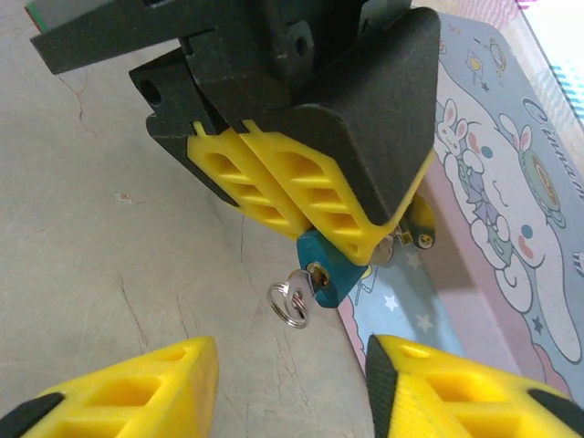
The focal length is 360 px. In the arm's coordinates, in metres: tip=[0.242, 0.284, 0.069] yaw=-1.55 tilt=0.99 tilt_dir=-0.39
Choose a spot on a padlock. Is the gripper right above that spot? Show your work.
Padlock: pixel (327, 269)
Going straight down, the gripper lands at: (214, 363)
Error right in the picture ≈ 0.006 m
Error up in the picture ≈ 0.022 m
Picture right, in the arm's axes = (cos(yaw), sin(yaw)) = (cos(-1.55), sin(-1.55)) = (0.021, -1.000)
Picture up, in the arm's axes = (-sin(yaw), cos(yaw)) = (1.000, 0.021)
Move = error right × picture right + error up × picture up = 0.006 × (0.021, -1.000) + 0.022 × (1.000, 0.021) = (0.022, -0.006) m
New position = tip + move = (0.242, 0.284) + (0.022, -0.006) = (0.264, 0.278) m
Distance to move = √(0.022² + (-0.006)²) = 0.023 m
Lined up (within 0.02 m)? 0.023 ≥ 0.02, so no
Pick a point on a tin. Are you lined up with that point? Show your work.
Tin: pixel (511, 182)
Going straight down, the gripper lands at: (214, 363)
Error right in the picture ≈ 0.097 m
Error up in the picture ≈ 0.069 m
Picture right, in the arm's axes = (cos(yaw), sin(yaw)) = (cos(-1.55), sin(-1.55)) = (0.021, -1.000)
Picture up, in the arm's axes = (-sin(yaw), cos(yaw)) = (1.000, 0.021)
Move = error right × picture right + error up × picture up = 0.097 × (0.021, -1.000) + 0.069 × (1.000, 0.021) = (0.071, -0.096) m
New position = tip + move = (0.242, 0.284) + (0.071, -0.096) = (0.313, 0.188) m
Distance to move = √(0.071² + (-0.096)²) = 0.119 m
Lined up (within 0.02 m)? 0.119 ≥ 0.02, so no
